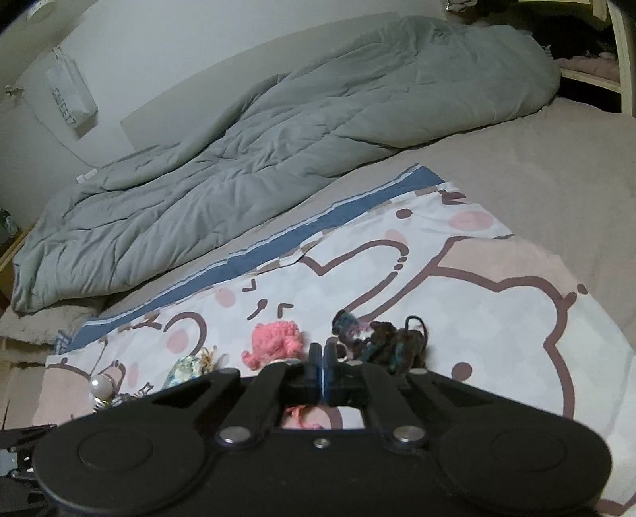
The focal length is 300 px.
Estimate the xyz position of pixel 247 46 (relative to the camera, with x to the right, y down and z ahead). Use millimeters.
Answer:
(-273, -816, 793)

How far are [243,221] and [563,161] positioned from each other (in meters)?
0.67

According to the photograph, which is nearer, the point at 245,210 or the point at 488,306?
the point at 488,306

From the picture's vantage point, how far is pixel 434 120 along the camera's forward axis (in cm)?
58.0

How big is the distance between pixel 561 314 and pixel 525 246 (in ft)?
0.30

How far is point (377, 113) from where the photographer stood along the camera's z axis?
585mm

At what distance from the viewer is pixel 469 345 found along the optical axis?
25.0cm

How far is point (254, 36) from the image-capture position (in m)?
0.78

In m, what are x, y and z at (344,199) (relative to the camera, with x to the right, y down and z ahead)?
(0.038, -0.143, 0.543)

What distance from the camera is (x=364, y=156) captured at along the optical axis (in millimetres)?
613

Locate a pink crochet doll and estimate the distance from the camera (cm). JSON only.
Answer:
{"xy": [274, 338], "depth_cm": 30.0}

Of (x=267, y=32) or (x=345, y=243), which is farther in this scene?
(x=267, y=32)

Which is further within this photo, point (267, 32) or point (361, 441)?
point (267, 32)

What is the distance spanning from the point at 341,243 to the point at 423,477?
393mm

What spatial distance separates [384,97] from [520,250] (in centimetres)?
52.8

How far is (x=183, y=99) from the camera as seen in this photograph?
0.84m

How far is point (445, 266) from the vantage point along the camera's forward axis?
0.32 m

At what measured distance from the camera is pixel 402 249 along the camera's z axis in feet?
1.24
